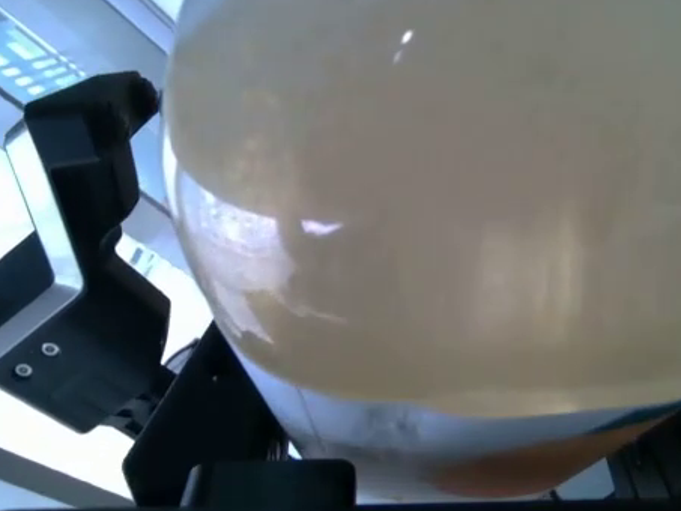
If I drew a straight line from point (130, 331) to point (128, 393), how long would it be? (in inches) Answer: 1.6 inches
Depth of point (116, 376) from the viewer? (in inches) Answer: 11.4 inches
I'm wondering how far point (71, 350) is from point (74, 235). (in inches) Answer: 2.8 inches
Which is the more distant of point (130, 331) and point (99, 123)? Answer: point (130, 331)
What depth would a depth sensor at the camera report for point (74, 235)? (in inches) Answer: 9.5 inches
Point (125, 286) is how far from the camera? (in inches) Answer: 11.1 inches
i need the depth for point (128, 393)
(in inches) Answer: 11.6 inches
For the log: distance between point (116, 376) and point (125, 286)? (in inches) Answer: 2.1 inches
